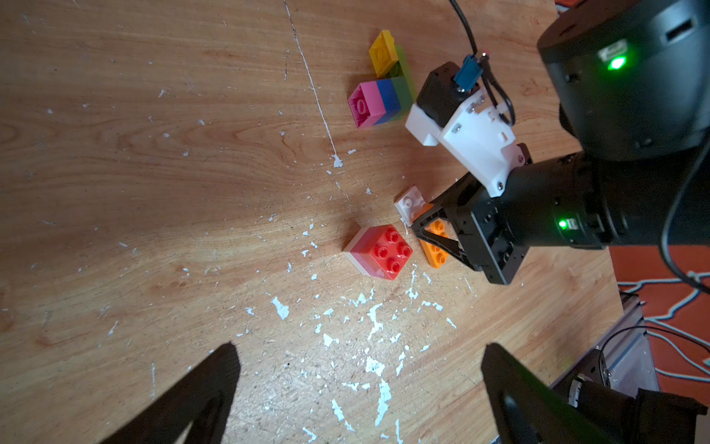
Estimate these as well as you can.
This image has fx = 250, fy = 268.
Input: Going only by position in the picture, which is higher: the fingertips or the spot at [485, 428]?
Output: the fingertips
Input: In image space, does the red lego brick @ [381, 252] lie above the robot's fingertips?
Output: yes
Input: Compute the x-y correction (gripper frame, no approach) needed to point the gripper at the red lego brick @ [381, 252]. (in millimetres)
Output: 18 mm right, 26 mm down
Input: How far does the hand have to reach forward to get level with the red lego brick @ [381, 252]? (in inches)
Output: 4.0 in
